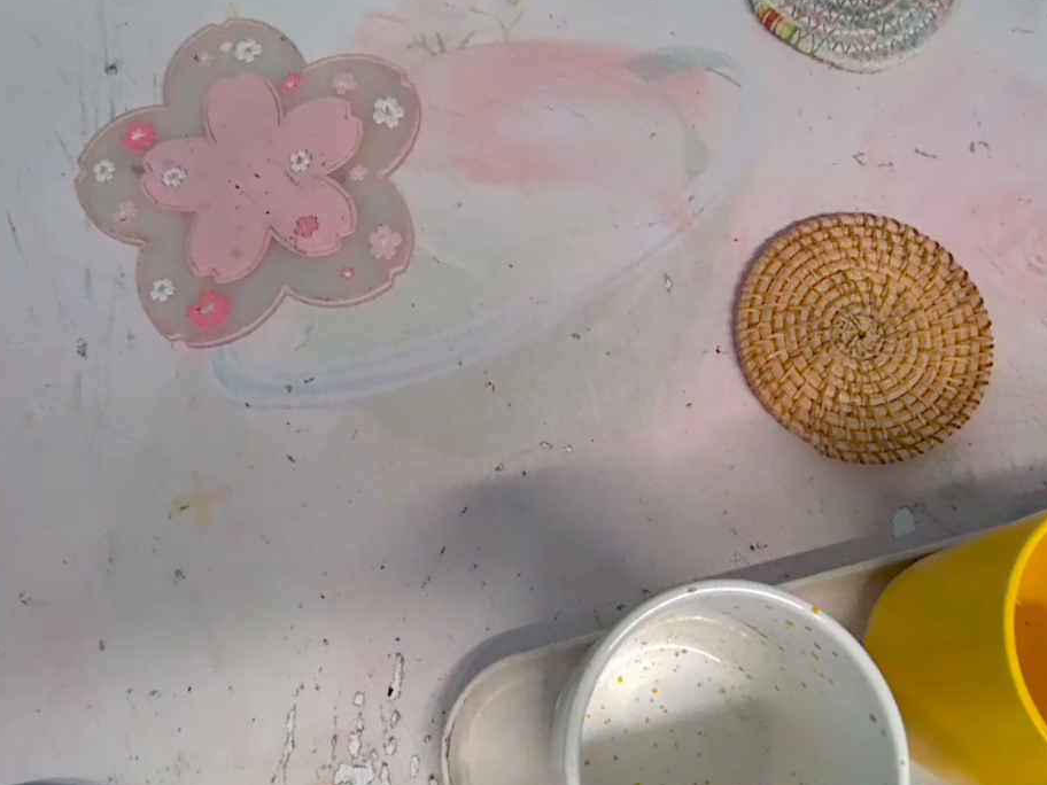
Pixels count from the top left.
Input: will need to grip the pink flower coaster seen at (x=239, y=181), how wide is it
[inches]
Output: 5.9 inches
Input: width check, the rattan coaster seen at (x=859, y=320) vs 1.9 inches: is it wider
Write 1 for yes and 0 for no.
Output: 1
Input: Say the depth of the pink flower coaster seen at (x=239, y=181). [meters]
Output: 0.345 meters
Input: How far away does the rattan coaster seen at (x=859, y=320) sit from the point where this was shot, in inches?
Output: 13.0 inches
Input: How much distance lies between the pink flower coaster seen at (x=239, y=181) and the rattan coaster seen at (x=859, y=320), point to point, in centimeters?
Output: 27.8 centimeters
